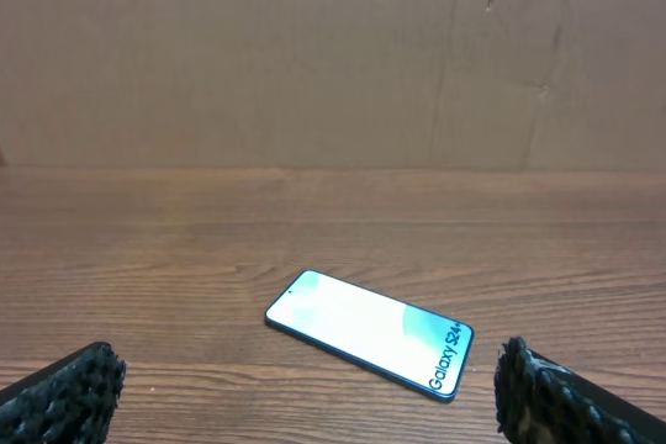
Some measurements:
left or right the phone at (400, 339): right
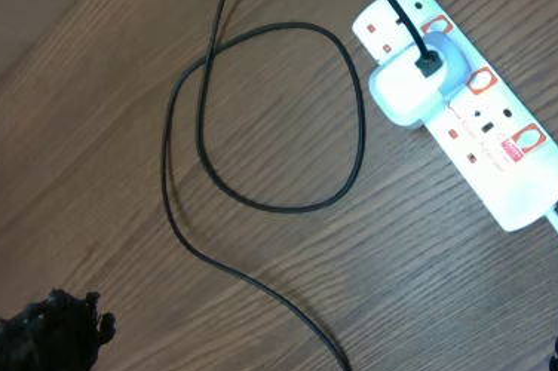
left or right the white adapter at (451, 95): right
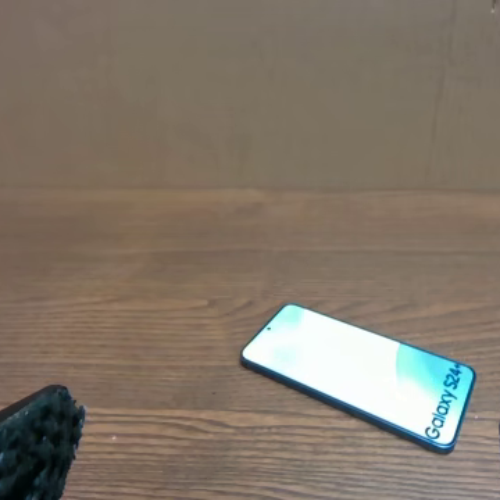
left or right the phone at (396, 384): right
